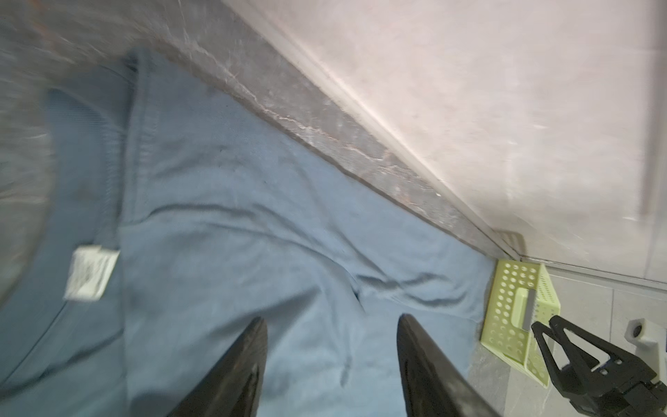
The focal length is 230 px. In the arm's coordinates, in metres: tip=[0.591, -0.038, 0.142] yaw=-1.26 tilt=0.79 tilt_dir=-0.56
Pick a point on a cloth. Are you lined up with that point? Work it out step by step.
Cloth: pixel (246, 232)
Going straight down, the gripper lands at: (237, 267)
Error right in the image ≈ 0.007 m
Error up in the image ≈ 0.026 m
Image right, in the arm's axes = (cos(yaw), sin(yaw)) = (cos(-1.26), sin(-1.26)) = (0.306, -0.952)
Image up, in the arm's axes = (-sin(yaw), cos(yaw)) = (0.952, 0.306)
Move = error right · image right + error up · image up = 0.007 · (0.306, -0.952) + 0.026 · (0.952, 0.306) = (0.027, 0.001) m
New position = tip + move = (0.591, -0.038) + (0.027, 0.001) = (0.618, -0.037) m
Length of the move = √(0.027² + 0.001²) = 0.027 m
Lined up (within 0.02 m)? 0.027 ≥ 0.02, so no
